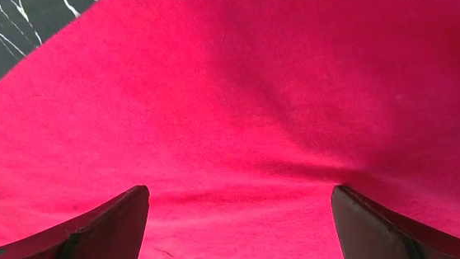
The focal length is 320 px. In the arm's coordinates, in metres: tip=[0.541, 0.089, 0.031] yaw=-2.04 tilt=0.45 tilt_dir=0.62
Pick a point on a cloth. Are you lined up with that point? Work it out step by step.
Cloth: at (241, 82)
Going straight down, the gripper lands at: (253, 168)
Offset right in the picture ≈ -0.005 m
Offset up in the picture ≈ 0.047 m
Picture right, in the arm's axes = (cos(yaw), sin(yaw)) = (cos(-2.04), sin(-2.04)) = (-0.452, -0.892)
Picture up, in the arm's axes = (-sin(yaw), cos(yaw)) = (0.892, -0.452)
Move = offset right × picture right + offset up × picture up = -0.005 × (-0.452, -0.892) + 0.047 × (0.892, -0.452) = (0.044, -0.017) m
Goal = tip + move = (0.541, 0.089) + (0.044, -0.017) = (0.585, 0.072) m
Length of the move = √(0.044² + (-0.017)²) = 0.047 m
Lined up (within 0.02 m)? 0.047 ≥ 0.02, so no
